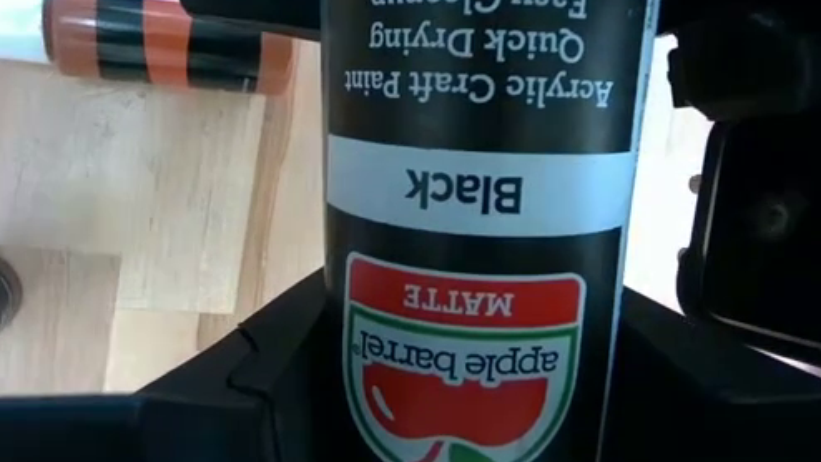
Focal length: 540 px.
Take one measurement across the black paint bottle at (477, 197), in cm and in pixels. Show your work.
Physical span: about 3.9 cm
Edge pixels: (324, 197), (630, 197)
Span in pixels = 630 - 324 = 306 px
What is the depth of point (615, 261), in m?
0.070
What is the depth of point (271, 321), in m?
0.077
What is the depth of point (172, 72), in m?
0.180
